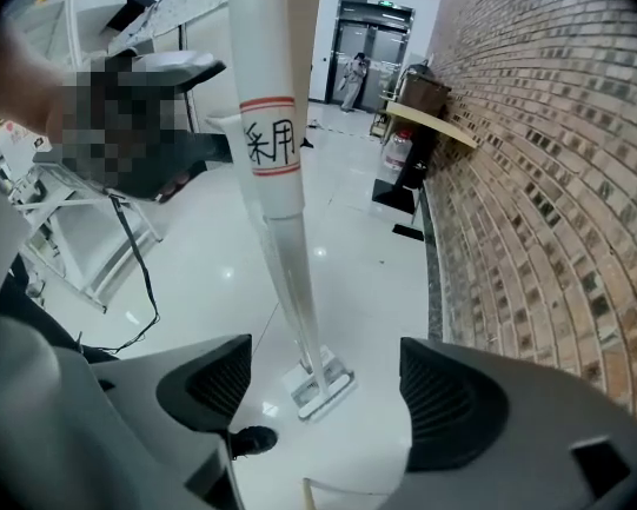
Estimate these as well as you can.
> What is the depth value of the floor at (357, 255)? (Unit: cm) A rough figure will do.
The camera is 102 centimetres from the floor at (357, 255).
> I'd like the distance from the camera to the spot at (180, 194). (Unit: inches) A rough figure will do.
47 inches or so.
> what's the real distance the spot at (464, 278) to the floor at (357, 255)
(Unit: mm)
They're about 574 millimetres apart.
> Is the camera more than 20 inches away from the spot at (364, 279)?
Yes
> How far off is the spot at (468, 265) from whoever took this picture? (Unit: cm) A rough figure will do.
Somewhere near 67 centimetres.
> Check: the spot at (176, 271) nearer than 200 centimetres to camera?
Yes
